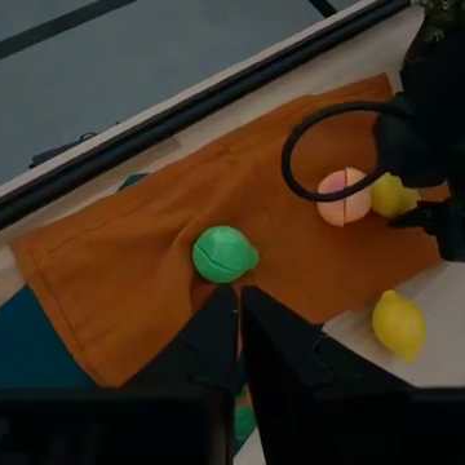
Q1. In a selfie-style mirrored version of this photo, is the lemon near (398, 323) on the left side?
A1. Yes

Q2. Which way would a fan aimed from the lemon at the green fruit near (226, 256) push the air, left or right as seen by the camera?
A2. Left

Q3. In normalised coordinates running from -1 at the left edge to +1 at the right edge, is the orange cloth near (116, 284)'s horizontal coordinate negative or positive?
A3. Negative

